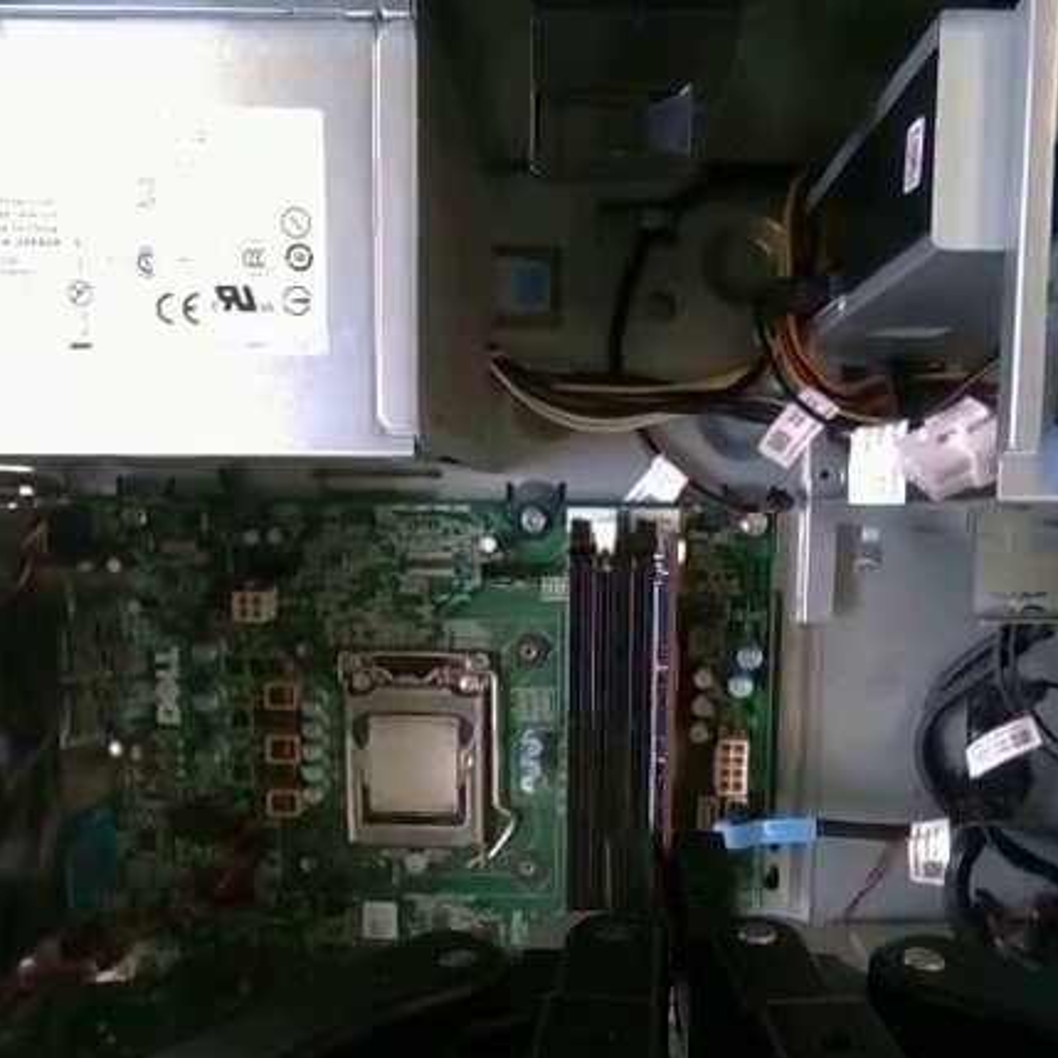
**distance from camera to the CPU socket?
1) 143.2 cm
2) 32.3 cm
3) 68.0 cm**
2

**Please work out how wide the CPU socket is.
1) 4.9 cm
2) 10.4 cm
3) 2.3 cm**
1

